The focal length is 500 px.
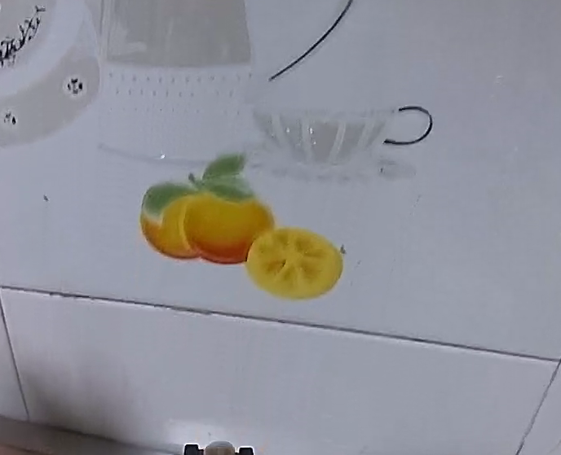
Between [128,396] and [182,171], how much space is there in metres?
0.147

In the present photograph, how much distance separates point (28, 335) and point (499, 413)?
0.287 meters

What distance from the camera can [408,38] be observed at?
199 mm

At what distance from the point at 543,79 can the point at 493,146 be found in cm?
4.0

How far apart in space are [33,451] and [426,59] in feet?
1.057

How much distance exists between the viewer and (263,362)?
0.860 ft

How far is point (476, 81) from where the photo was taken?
0.201 metres

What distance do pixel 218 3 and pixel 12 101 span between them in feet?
0.373

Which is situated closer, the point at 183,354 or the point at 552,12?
the point at 552,12

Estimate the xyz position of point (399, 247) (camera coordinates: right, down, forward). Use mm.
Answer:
(55, 8, 231)

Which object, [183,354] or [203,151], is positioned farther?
[183,354]

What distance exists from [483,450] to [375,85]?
0.706 ft

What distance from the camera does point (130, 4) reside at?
0.671 feet

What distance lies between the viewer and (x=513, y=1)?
186 mm

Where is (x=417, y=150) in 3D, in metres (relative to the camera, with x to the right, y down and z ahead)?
(0.060, -0.036, 0.215)

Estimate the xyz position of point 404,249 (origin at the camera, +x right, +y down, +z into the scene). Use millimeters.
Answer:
(58, 9, 231)

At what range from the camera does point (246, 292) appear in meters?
0.249

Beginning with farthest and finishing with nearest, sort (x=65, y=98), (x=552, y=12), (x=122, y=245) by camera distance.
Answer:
(x=122, y=245) > (x=65, y=98) > (x=552, y=12)

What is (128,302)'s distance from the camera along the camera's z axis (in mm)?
260

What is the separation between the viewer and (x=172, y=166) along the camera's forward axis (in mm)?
230

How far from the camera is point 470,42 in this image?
195 mm

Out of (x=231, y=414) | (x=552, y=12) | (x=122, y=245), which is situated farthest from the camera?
(x=231, y=414)

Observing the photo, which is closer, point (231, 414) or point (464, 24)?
point (464, 24)
